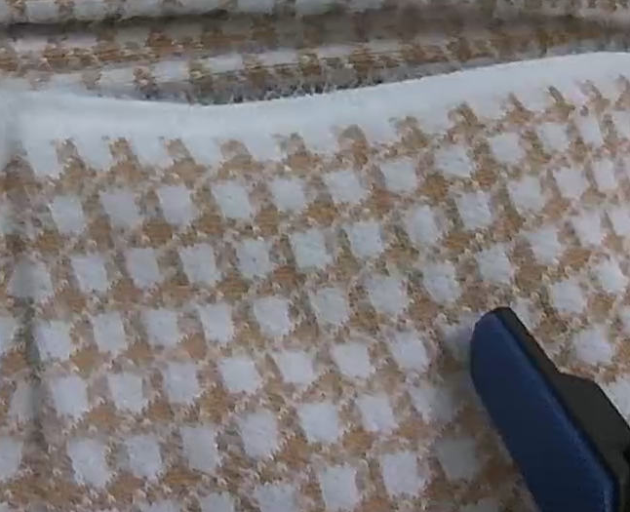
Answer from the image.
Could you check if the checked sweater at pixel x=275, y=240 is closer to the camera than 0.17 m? yes
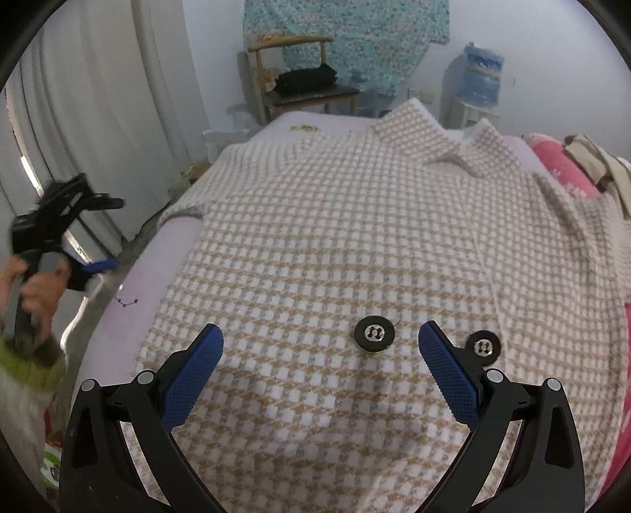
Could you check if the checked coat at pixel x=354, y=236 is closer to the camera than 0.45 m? yes
